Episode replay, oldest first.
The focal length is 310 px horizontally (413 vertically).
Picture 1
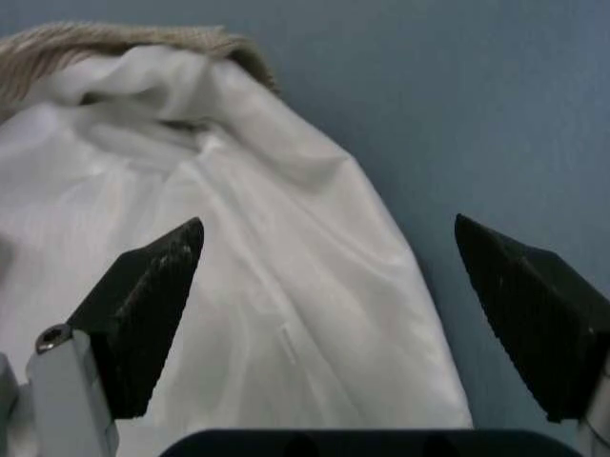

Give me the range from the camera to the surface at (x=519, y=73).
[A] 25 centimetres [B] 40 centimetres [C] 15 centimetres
A
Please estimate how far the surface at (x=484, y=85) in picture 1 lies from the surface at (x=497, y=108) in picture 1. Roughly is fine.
2 centimetres.
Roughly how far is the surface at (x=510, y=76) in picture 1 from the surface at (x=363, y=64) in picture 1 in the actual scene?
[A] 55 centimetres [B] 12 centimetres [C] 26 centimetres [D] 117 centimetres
B
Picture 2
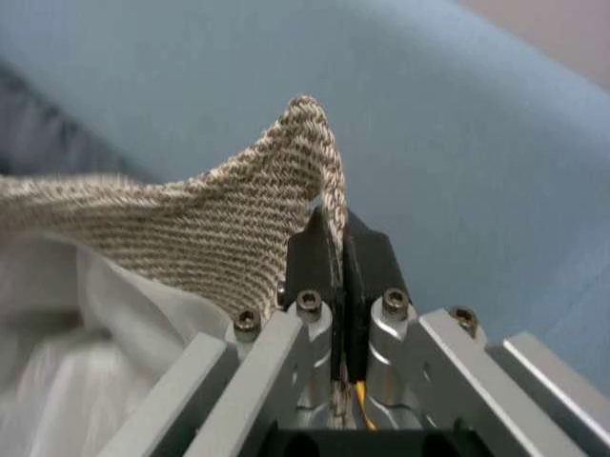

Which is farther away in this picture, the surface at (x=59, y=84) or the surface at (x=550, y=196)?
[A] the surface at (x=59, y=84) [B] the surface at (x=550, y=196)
A
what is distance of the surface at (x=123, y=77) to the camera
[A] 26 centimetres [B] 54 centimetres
B
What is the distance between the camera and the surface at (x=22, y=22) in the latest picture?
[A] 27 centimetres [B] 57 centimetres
B
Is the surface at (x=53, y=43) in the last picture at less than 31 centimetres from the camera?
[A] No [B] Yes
A
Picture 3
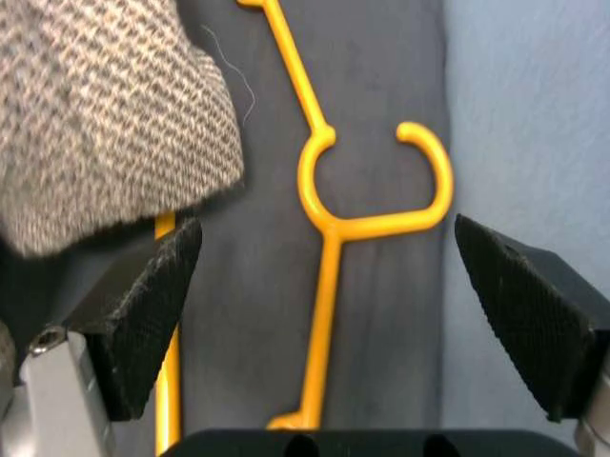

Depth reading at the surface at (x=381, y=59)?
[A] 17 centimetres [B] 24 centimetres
B
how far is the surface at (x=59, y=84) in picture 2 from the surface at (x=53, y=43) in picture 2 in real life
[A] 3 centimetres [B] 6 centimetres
B
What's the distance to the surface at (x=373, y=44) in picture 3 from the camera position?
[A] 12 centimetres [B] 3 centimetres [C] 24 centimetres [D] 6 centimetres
C
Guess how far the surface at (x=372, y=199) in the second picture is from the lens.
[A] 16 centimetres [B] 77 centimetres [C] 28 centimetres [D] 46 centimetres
D
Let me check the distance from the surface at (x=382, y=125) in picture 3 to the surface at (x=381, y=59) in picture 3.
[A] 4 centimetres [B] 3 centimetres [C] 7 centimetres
A
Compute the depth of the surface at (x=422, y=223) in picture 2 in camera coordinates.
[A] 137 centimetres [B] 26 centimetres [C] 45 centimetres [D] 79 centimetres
C
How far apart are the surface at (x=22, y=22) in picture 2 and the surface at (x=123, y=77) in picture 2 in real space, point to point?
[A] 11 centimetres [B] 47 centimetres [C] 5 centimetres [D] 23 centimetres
D
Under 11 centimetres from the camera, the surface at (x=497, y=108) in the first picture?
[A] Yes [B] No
B
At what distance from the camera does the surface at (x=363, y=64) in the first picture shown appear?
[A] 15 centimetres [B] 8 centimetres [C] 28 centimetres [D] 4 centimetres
C
